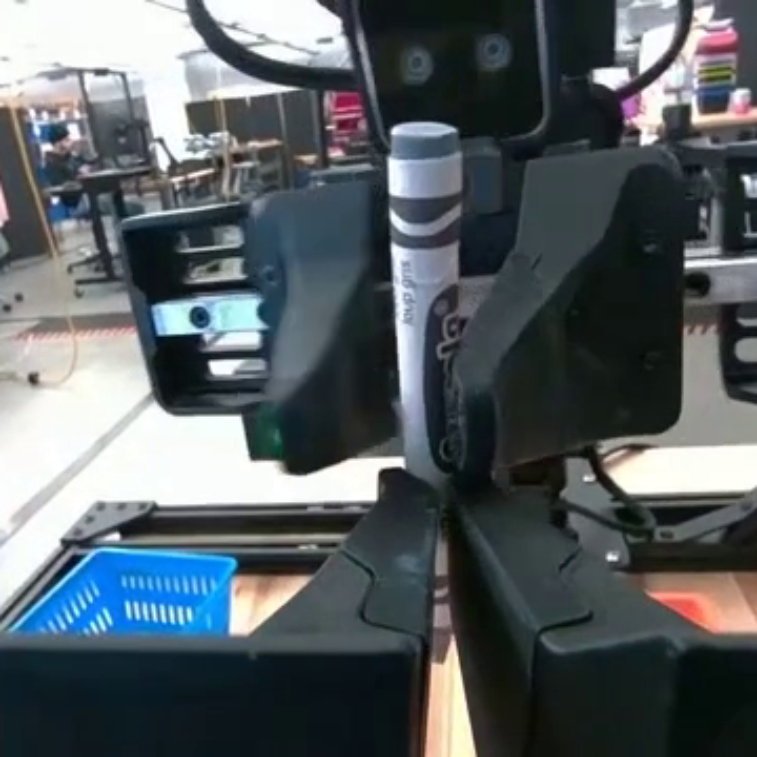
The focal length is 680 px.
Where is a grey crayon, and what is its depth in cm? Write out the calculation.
Position in the image: (423, 295)
Edges: (424, 123), (424, 478)
Size in the image = 478 - 123 = 355 px
Actual size ≈ 4.9 cm
Depth = focal length * actual size / size in the image = 680 * 4.9 / 355 = 9.4 cm
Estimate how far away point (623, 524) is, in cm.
48.5
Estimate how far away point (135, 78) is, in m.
5.022
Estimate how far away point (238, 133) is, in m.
5.194
